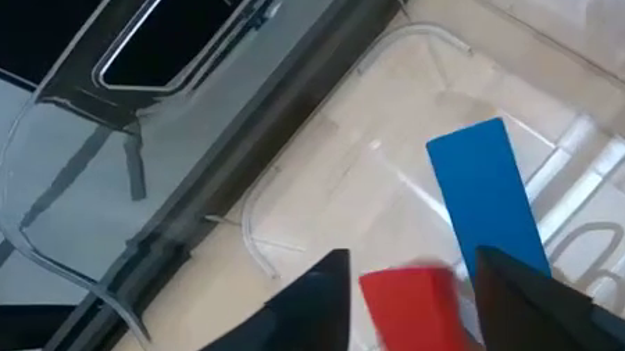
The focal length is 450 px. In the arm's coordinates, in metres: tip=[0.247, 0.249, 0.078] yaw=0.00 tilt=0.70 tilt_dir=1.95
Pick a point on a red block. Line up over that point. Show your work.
Red block: pixel (409, 292)
Spot straight below the gripper: (453, 299)
Offset right in the picture: about -0.013 m
Offset up in the picture: about 0.002 m
Picture right, in the arm's axes = (cos(yaw), sin(yaw)) = (cos(0.00), sin(0.00)) = (1.000, 0.000)
Picture up, in the arm's axes = (-sin(yaw), cos(yaw)) = (0.000, 1.000)
Move = offset right * picture right + offset up * picture up = -0.013 * (1.000, 0.000) + 0.002 * (0.000, 1.000) = (-0.013, 0.002) m
Target = tip + move = (0.247, 0.249) + (-0.013, 0.002) = (0.234, 0.251) m
Distance to move = sqrt((-0.013)^2 + 0.002^2) = 0.013 m
Lined up before moving (within 0.02 m)? 0.013 < 0.02, so yes
